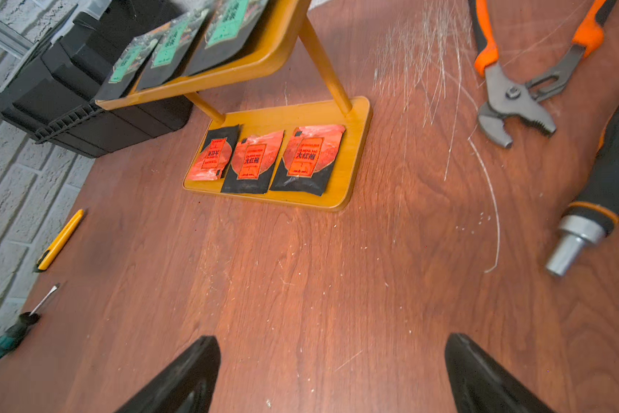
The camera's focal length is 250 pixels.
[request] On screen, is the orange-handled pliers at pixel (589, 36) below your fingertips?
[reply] no
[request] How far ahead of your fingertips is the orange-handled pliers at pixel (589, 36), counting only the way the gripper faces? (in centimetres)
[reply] 17.1 cm
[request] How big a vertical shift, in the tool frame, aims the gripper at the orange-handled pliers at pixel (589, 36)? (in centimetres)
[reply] 11.6 cm up
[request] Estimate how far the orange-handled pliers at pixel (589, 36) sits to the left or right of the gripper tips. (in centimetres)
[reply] 20.2 cm right
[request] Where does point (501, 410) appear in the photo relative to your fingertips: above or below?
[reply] below
